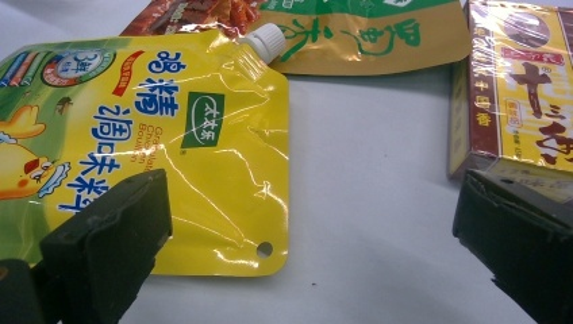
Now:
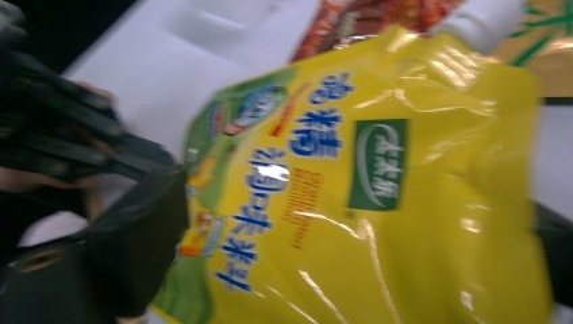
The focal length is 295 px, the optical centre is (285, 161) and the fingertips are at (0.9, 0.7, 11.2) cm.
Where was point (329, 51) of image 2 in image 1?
[163, 34]
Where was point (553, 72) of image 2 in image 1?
[305, 60]
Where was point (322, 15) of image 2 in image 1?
[158, 2]
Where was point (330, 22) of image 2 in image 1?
[163, 8]
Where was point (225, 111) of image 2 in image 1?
[43, 62]
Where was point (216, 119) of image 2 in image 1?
[30, 68]
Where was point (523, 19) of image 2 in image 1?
[291, 29]
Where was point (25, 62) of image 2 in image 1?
out of view
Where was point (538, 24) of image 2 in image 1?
[299, 33]
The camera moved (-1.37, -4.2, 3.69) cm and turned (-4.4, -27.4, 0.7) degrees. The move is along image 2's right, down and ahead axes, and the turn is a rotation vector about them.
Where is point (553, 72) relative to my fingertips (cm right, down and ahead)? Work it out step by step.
Same point in image 1: (305, 60)
Lens distortion: small
With the camera's turn undone = (305, 60) rotated by (4.4, 27.4, -0.7) degrees = (466, 12)
Disparity in x = 466 − 553 = -87 px
Pixels from centre = 466 − 285 = 181 px
Depth = (focal length × move right − pixels from centre × move ahead) ÷ disparity = (295 × (-1.37) − 181 × 3.69) ÷ (-87) = (-404.15 − 667.89) ÷ (-87) = -1072.04 ÷ (-87) = 12.3 cm
Right of the camera ≈ 11.3 cm
Down from the camera ≈ -3.8 cm
Offset = (right, down, depth) − fingertips = (11.3, -3.8, 12.3) − (0.9, 0.7, 11.2) = (10.4, -4.5, 1.1) cm
If I closed now, would that point be between the fingertips? no
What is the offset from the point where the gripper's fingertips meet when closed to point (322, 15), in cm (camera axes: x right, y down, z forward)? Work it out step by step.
Same point in image 1: (158, 2)
Lens distortion: small
With the camera's turn undone = (158, 2) rotated by (4.4, 27.4, -0.7) degrees = (302, -13)
Disparity in y = -13 − 15 = -28 px
Pixels from centre = -13 − 161 = -174 px
Depth = (focal length × move down − pixels from centre × move ahead) ÷ disparity = (295 × (-4.2) − (-174) × 3.69) ÷ (-28) = (-1239 − (-642.06)) ÷ (-28) = -596.94 ÷ (-28) = 21.3 cm
Right of the camera = (x − centre x) × depth ÷ focal length = (322 − 285) × 21.3 ÷ 295 = 2.7 cm
Down from the camera = (y − centre y) × depth ÷ focal length = (15 − 161) × 21.3 ÷ 295 = -10.5 cm
Offset = (right, down, depth) − fingertips = (2.7, -10.5, 21.3) − (0.9, 0.7, 11.2) = (1.8, -11.2, 10.1) cm
If I closed now, would that point be between the fingertips? no
